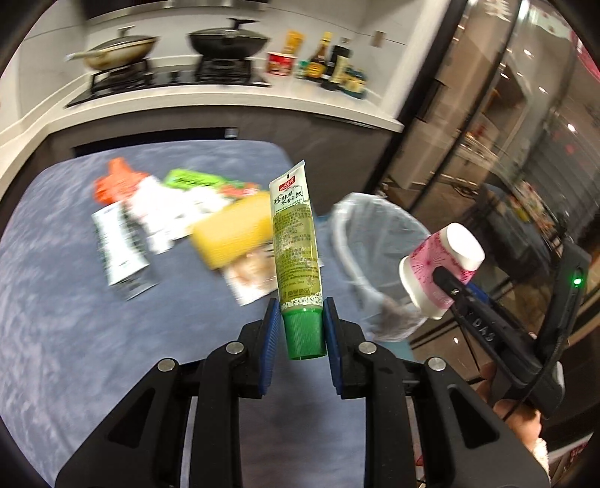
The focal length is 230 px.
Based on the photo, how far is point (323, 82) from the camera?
834 millimetres

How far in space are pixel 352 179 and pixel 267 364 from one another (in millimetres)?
1035

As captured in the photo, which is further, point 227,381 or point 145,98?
point 145,98

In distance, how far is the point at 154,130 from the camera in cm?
53.5

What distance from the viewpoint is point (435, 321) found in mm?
854

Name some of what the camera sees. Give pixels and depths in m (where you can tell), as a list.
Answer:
- bin [375, 240]: 0.506 m
- green tube [296, 240]: 0.129 m
- orange wrapper [116, 180]: 0.258 m
- cup [426, 273]: 0.212 m
- yellow sponge [233, 233]: 0.250 m
- blue-grey table [75, 330]

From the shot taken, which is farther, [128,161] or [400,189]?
[400,189]

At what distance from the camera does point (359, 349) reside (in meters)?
0.075

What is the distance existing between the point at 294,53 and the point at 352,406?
1337mm

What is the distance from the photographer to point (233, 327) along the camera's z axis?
232mm

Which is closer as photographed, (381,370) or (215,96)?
(381,370)

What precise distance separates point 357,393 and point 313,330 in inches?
1.80

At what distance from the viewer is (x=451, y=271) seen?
18.7 cm

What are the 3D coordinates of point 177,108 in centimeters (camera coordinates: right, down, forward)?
(-35.8, -39.4, 51.7)

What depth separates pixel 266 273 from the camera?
27.8cm

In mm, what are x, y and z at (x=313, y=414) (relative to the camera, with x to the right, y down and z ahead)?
(13, 175, 190)

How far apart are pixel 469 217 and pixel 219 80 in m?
2.675

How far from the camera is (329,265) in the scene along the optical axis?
322 millimetres
